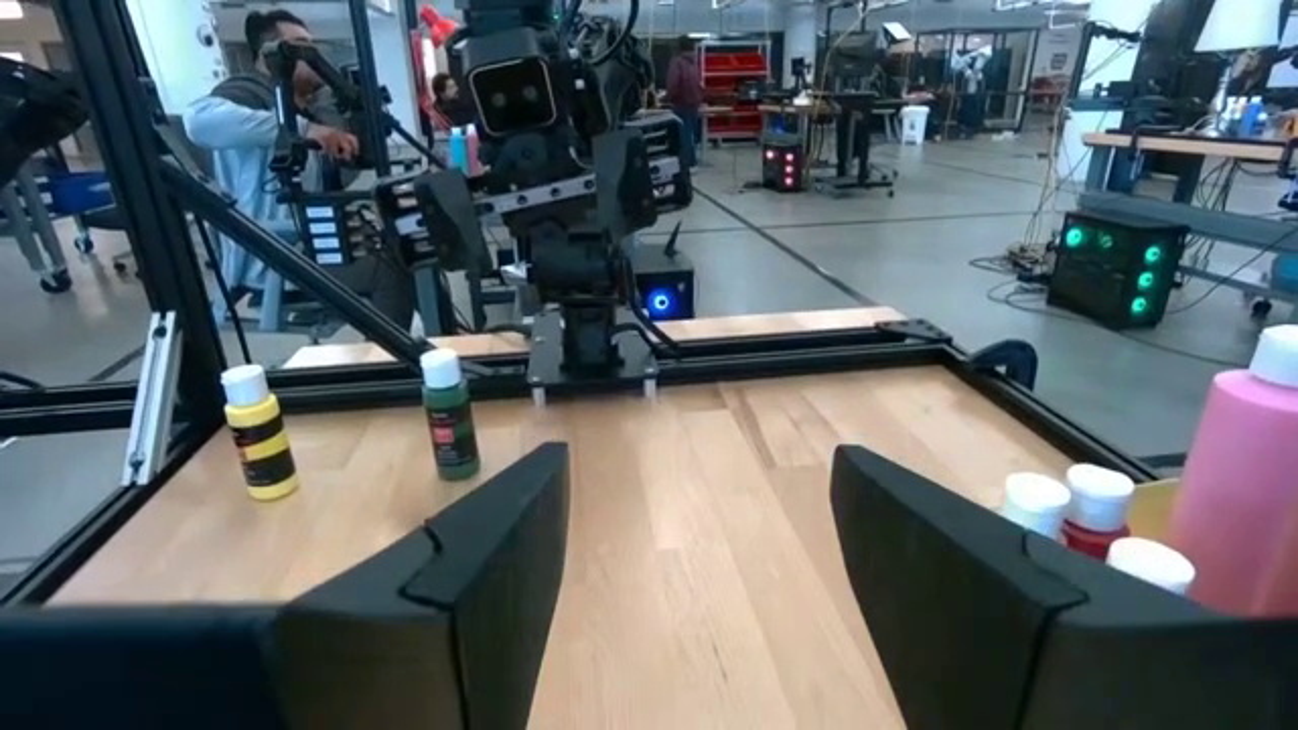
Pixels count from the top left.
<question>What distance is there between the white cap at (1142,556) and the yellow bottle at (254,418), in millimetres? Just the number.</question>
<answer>522</answer>
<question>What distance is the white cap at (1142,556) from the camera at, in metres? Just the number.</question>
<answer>0.259</answer>
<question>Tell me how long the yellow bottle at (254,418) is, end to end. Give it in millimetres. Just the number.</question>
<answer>102</answer>
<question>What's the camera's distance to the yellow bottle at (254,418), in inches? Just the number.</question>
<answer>18.5</answer>
